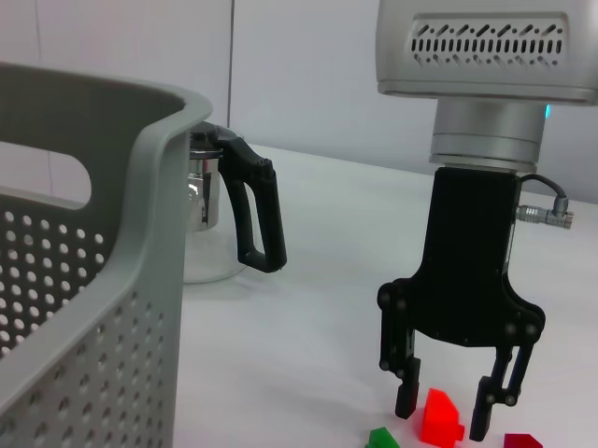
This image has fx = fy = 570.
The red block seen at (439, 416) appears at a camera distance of 32.7 centimetres.
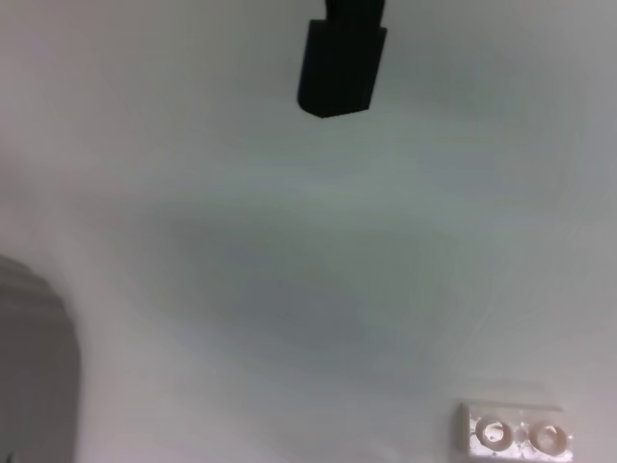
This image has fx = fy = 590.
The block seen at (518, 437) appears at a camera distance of 17.8 centimetres.
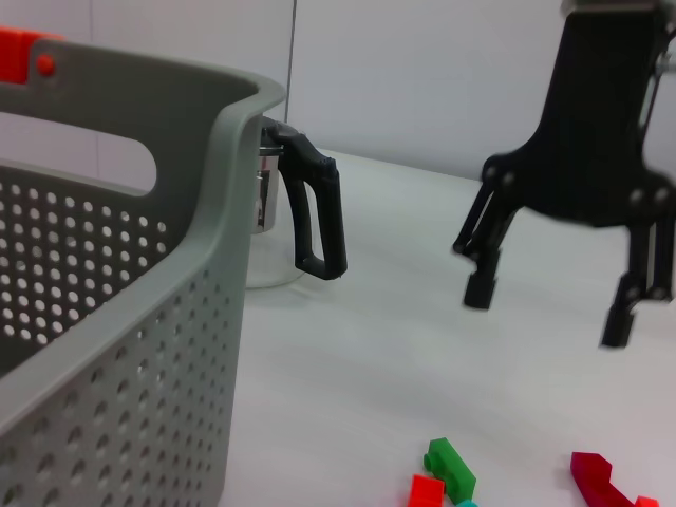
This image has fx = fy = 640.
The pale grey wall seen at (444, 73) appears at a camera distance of 80.2 centimetres.
